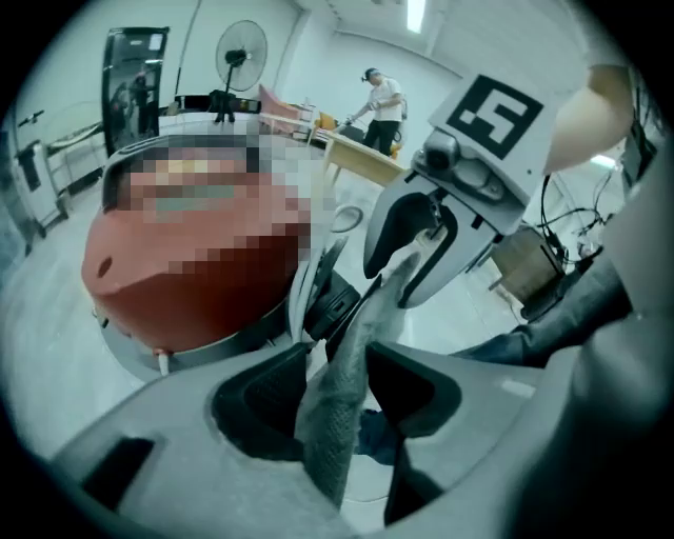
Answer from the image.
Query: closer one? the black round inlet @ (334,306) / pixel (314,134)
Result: the black round inlet @ (334,306)
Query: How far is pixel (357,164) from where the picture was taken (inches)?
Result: about 29.0in
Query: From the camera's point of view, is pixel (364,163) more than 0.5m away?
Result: yes
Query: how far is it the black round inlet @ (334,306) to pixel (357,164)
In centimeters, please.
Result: about 83.4cm
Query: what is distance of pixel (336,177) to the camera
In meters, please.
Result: about 1.177m
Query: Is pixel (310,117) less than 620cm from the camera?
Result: yes
